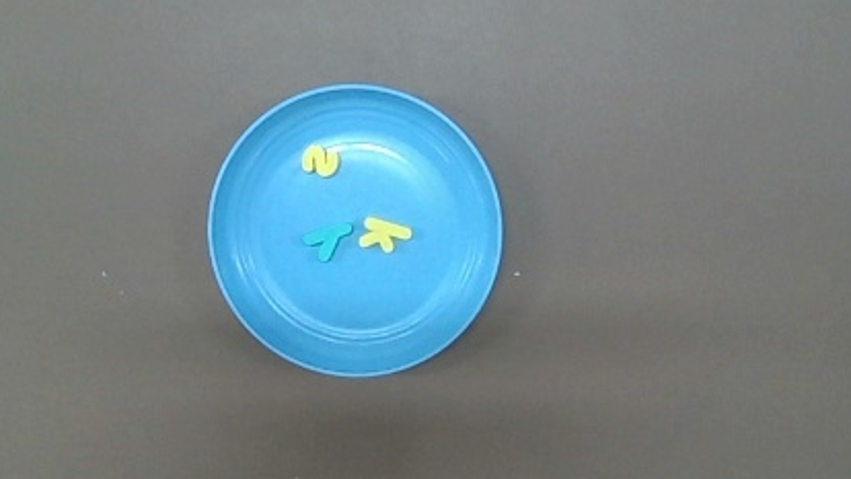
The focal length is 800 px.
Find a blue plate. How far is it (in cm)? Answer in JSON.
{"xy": [362, 323], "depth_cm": 55.9}
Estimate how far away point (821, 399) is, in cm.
56.5
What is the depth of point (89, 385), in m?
0.578
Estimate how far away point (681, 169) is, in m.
0.547
